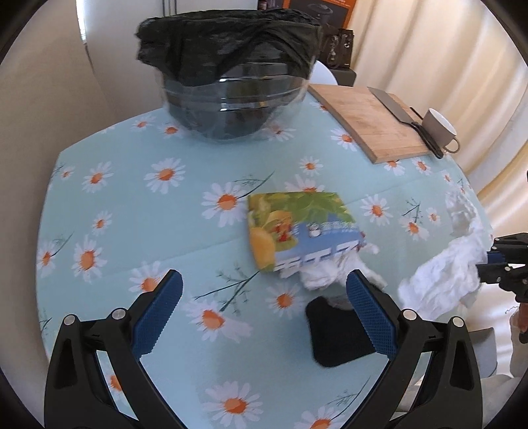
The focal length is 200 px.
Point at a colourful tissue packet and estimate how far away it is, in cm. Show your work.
Position in the image: (296, 230)
Endpoints: (249, 233), (356, 226)
Size in the image = √((356 - 249)² + (233 - 226)²) = 107 px
Physical size ≈ 10.6 cm
Depth = focal length × physical size / size in the image = 200 × 10.6 / 107 = 19.8 cm
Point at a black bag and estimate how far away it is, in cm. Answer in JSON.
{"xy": [193, 47], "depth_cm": 13.7}
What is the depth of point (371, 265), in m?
0.217
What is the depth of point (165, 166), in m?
0.256
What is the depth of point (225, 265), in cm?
20.3
